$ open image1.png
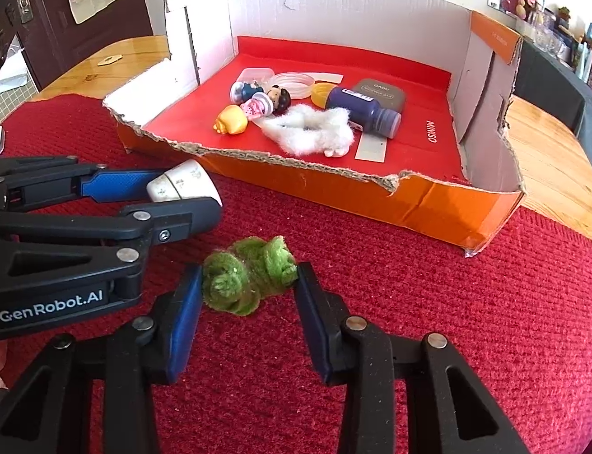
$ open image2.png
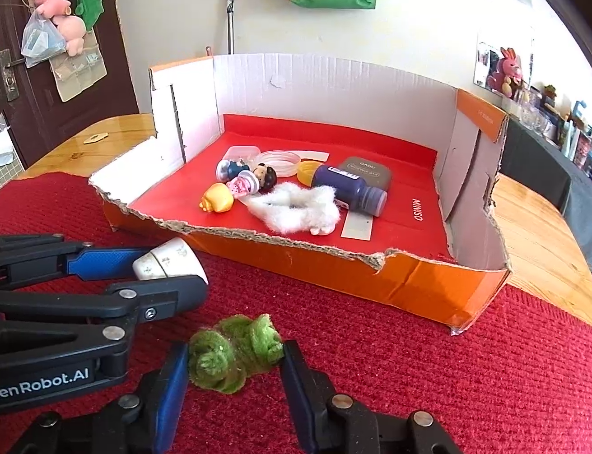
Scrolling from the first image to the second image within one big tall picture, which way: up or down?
up
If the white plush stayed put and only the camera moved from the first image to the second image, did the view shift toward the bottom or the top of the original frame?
the top
